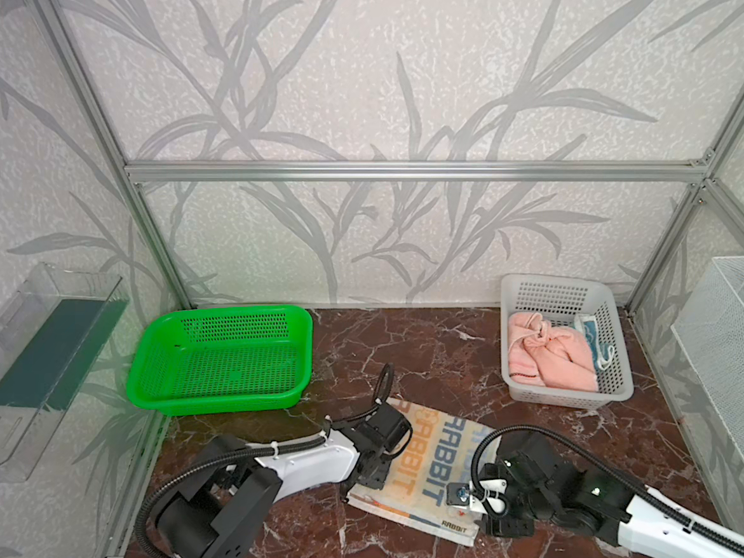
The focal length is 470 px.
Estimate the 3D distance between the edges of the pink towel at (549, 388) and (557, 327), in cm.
14.6
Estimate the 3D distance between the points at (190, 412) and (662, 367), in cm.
113.3
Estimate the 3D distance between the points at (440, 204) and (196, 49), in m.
0.549
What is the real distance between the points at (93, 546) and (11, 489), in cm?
24.5
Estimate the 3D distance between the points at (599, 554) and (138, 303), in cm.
108.1
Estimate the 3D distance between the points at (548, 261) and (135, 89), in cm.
96.4
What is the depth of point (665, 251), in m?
1.120
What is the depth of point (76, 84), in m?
0.815
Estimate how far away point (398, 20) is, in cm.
78.4
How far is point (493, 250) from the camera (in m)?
1.158
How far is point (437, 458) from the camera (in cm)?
95.9
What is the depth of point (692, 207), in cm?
101.6
